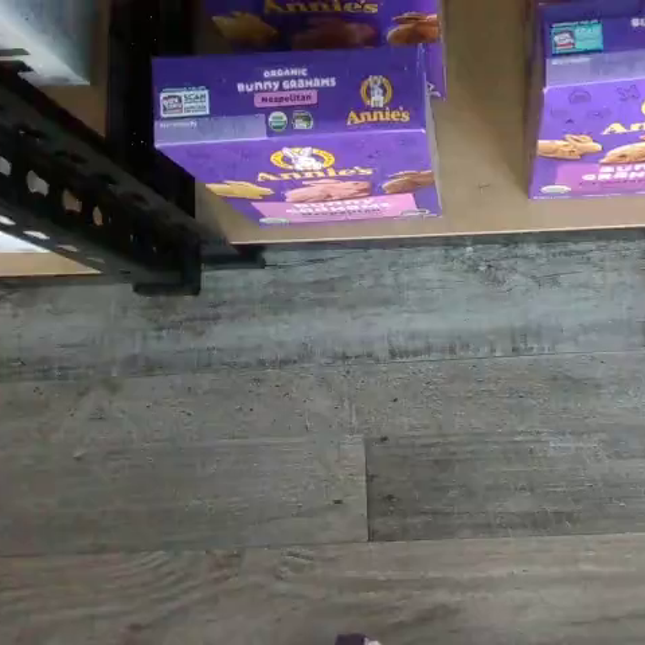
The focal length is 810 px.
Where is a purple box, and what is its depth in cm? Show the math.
Position in the image: (303, 137)
Edge pixels: (156, 144), (431, 131)
Size in pixels = sqrt((431 - 156)^2 + (144 - 131)^2) = 275 px
True size: about 13.8 cm
Distance from the camera = focal length * true size / size in pixels = 810 * 13.8 / 275 = 40.6 cm
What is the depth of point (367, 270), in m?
0.673
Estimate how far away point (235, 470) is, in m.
0.659
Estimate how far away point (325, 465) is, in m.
0.654
